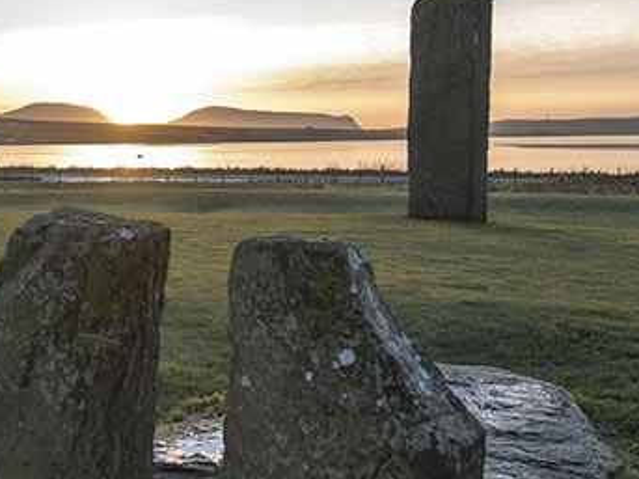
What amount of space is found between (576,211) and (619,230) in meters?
4.77

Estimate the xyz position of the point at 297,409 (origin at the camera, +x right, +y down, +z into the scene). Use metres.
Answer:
(-0.12, 0.76, 4.28)

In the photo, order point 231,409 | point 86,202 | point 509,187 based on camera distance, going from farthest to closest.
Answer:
point 509,187 > point 86,202 > point 231,409

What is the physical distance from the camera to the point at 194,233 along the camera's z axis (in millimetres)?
19435

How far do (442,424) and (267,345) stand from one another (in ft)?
2.74

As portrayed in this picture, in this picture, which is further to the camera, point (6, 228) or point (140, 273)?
point (6, 228)

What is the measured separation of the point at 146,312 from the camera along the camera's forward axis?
4995 millimetres

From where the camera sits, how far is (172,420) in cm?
719

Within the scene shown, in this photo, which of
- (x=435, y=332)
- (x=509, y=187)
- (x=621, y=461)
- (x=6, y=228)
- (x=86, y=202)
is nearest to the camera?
(x=621, y=461)

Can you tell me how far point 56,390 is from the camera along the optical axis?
4.79 m

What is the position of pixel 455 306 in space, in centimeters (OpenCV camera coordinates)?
(153, 79, 1151)

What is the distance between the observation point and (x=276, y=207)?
26686 mm

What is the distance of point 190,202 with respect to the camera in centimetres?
2752

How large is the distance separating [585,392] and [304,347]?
16.3 feet

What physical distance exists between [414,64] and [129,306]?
1705 cm

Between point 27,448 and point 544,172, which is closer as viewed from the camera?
point 27,448

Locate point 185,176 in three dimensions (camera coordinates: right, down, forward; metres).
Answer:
(-6.98, -3.21, 47.79)

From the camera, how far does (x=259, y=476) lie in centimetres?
439

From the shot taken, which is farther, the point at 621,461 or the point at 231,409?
the point at 621,461

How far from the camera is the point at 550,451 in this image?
6.36m

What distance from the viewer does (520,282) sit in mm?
13634

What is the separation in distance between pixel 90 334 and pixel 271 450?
1.17 meters

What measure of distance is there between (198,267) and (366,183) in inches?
1095
